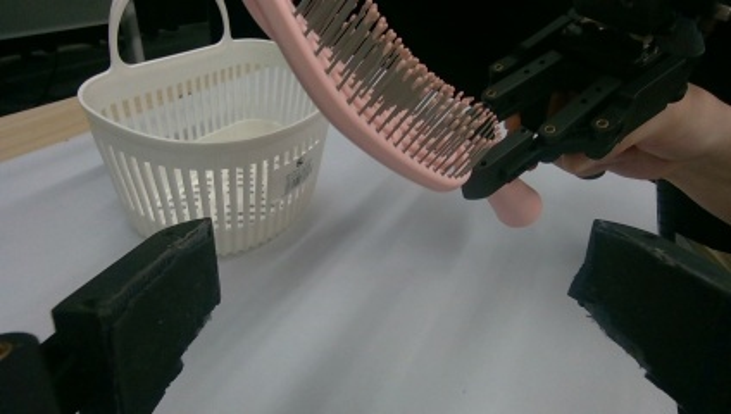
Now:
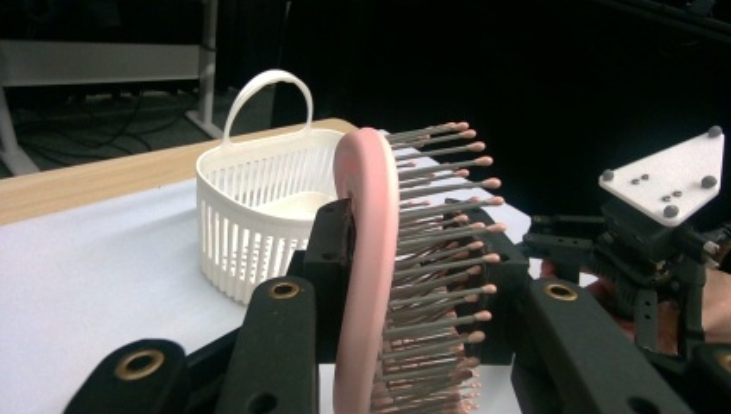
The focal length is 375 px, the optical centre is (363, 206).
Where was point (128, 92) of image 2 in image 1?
[39, 49]
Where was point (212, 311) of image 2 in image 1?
hidden
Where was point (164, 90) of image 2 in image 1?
[84, 42]
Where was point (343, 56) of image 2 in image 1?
out of view
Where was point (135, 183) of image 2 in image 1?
[39, 141]
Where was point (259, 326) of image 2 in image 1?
on the gripper
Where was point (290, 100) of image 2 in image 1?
hidden
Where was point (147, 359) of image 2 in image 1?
on the gripper
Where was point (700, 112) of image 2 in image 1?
out of view
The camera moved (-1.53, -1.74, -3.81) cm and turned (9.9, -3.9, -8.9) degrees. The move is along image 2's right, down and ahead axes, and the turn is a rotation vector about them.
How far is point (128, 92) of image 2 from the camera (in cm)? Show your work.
Same point in image 1: (39, 49)
Lens distortion: small
With the camera's turn undone = (39, 49) rotated by (-9.9, 3.9, 8.9) degrees = (119, 86)
Shift in x = 119 − 128 = -9 px, too small to triangulate
Depth ≈ 181.9 cm
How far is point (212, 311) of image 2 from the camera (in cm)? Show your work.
Same point in image 1: hidden, so can't triangulate
Depth ≈ 28.5 cm
